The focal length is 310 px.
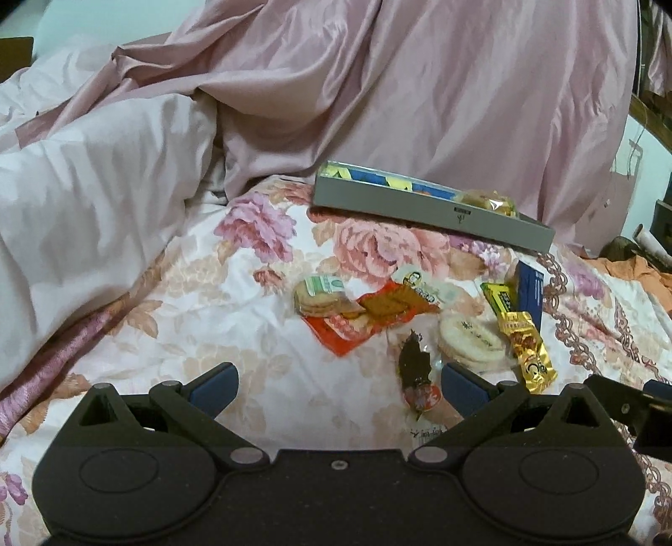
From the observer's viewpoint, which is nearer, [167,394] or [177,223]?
[167,394]

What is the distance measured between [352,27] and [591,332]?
2.113 ft

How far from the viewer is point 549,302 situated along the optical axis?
0.39m

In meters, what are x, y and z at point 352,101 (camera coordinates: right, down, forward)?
(0.022, -0.329, 0.479)

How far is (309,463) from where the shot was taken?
0.06 m

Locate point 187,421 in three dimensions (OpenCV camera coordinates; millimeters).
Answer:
(-39, 34, 69)

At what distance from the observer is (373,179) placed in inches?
22.03

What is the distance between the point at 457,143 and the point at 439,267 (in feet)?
1.20

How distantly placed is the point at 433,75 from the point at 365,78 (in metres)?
0.20

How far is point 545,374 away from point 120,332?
401mm

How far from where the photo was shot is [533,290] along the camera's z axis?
0.34 metres

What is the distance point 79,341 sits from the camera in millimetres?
176

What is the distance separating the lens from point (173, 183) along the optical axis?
0.961ft

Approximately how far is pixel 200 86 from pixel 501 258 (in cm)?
44.0

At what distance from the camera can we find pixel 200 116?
0.33m

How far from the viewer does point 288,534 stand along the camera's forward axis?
1.55 inches

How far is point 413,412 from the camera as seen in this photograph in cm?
22.5

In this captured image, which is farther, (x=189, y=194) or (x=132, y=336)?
(x=189, y=194)

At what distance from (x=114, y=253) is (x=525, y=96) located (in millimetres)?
783

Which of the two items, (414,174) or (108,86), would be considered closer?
(108,86)

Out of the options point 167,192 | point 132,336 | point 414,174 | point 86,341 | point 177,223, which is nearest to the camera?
point 86,341

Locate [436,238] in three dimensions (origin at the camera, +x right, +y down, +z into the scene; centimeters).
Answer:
(12.0, -6.3, 37.4)

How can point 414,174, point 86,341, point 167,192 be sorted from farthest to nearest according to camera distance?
point 414,174
point 167,192
point 86,341
